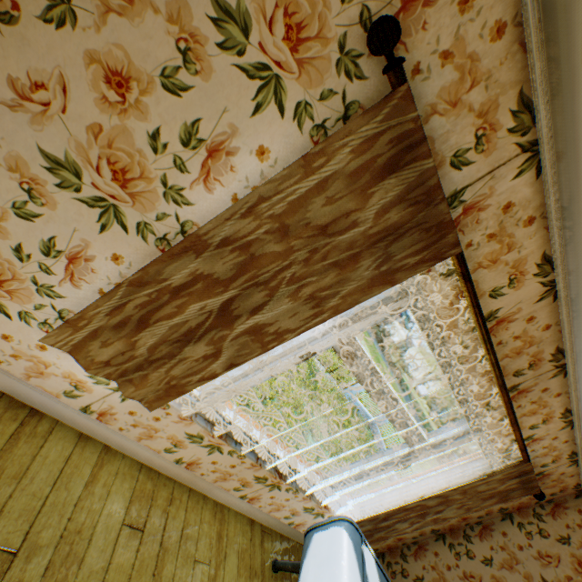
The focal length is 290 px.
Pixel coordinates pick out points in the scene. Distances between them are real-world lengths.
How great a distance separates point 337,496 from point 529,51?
3669 millimetres

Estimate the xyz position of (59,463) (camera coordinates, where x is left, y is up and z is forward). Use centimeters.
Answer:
(140, -104, 175)

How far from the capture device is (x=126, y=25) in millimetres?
916

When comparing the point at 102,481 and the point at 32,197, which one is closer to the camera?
the point at 32,197

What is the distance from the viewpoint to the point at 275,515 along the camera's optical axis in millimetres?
2912

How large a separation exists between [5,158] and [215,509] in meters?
2.85

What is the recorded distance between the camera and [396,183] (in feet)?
3.71

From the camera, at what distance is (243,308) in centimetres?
142

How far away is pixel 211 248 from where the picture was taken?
1.23 m

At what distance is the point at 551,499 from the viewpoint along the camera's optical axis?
3.29 meters

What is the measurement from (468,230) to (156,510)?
8.93 feet

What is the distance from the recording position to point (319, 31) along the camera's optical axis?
3.15ft

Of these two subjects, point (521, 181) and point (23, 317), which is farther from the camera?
point (23, 317)

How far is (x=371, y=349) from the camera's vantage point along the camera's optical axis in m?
66.9

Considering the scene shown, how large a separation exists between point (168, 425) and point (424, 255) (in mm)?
1932

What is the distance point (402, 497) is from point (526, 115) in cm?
358

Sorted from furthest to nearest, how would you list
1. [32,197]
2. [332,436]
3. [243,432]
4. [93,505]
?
[332,436] > [243,432] > [93,505] > [32,197]

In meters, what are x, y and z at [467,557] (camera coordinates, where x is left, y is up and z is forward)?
(-2.02, -3.05, 3.33)

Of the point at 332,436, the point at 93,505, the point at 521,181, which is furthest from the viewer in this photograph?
the point at 332,436

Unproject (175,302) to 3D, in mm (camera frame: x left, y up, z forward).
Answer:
(541, -53, 1358)

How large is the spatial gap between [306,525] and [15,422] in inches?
113

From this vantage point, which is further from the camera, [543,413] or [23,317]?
[543,413]

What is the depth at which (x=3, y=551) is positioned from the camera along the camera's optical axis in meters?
1.39
